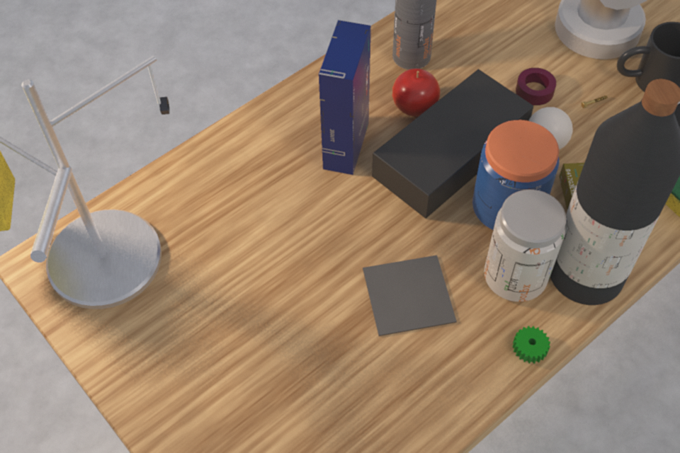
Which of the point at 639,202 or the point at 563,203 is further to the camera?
the point at 563,203

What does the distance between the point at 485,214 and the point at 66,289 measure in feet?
1.630

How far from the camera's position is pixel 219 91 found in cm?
220.8

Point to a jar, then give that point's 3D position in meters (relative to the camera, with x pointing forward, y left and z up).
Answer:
(525, 245), at (0.923, -0.193, -0.020)

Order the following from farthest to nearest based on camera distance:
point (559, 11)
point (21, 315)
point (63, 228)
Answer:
point (21, 315) → point (559, 11) → point (63, 228)

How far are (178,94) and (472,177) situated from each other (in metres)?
1.257

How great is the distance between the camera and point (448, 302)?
3.338 ft

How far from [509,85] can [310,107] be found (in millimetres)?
272

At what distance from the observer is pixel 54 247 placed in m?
1.053

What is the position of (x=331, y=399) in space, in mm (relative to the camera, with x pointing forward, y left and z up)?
(957, 10, -187)

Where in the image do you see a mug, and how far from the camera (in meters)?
(655, 58), 1.147 meters

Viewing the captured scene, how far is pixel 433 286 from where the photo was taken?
103.0cm

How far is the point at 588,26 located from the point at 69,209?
126.6 cm

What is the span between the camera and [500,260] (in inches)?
38.10

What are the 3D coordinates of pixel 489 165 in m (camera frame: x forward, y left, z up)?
(1.002, -0.168, 0.068)

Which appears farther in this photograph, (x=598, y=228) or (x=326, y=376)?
(x=326, y=376)

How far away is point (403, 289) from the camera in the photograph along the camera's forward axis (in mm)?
1028

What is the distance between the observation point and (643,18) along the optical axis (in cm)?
122.6

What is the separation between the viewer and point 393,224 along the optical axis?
1.082 m
